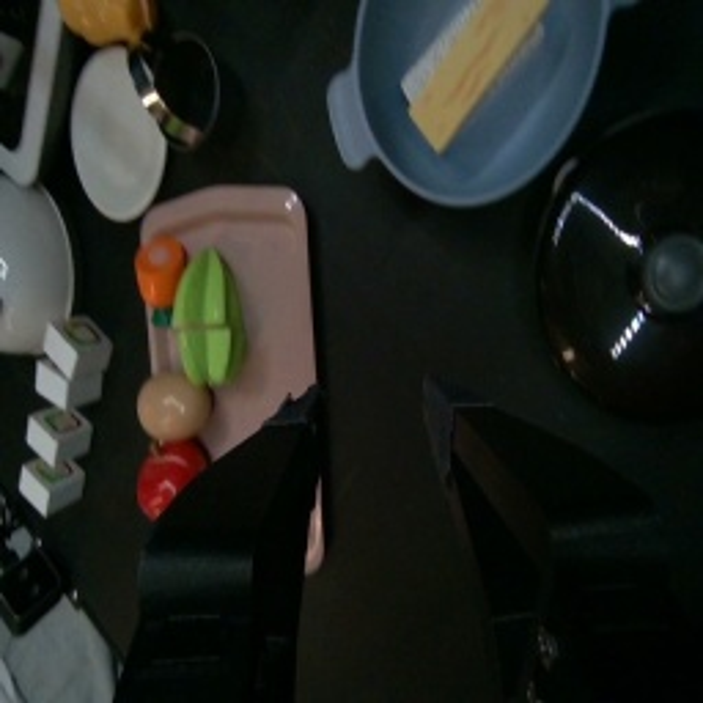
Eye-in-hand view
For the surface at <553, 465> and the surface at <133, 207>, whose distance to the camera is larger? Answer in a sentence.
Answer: The surface at <133, 207> is more distant.
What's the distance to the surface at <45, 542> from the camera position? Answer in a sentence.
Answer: It's 48.5 cm away.
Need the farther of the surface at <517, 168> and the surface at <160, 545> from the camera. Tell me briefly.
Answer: Farther: the surface at <517, 168>
